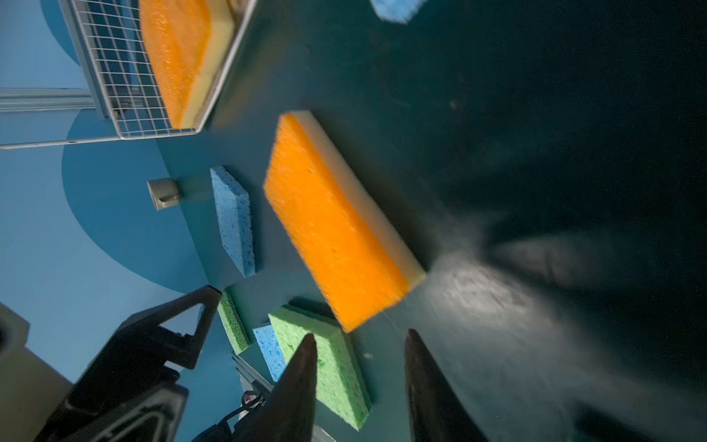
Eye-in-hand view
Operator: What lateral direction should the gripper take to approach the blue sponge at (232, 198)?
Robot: left
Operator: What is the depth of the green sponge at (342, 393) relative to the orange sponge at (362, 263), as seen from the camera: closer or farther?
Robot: farther
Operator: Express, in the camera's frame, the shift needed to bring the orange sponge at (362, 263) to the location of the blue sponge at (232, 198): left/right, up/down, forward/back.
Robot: 0.142m left; 0.032m up; 0.152m forward
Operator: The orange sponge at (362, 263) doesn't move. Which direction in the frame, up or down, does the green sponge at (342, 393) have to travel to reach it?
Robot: up
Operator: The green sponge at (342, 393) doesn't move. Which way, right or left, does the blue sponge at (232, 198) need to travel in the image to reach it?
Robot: right
